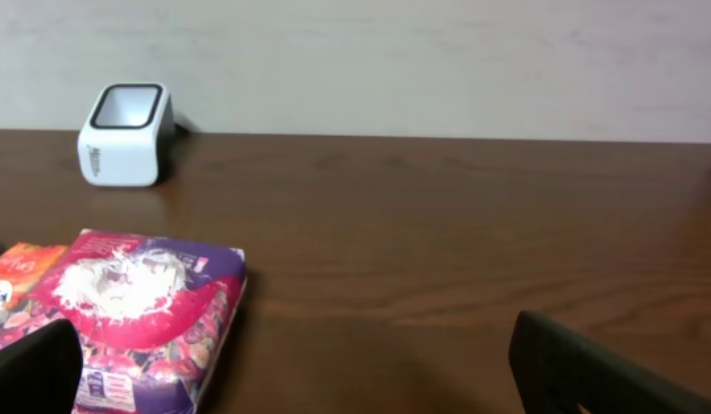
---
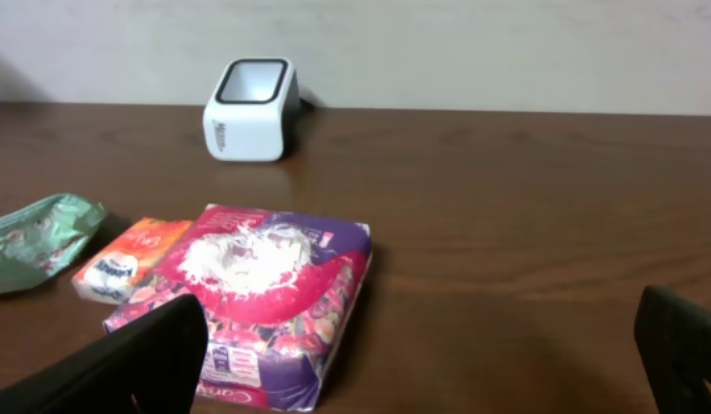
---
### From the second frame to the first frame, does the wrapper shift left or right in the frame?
left

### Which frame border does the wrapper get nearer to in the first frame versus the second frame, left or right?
left

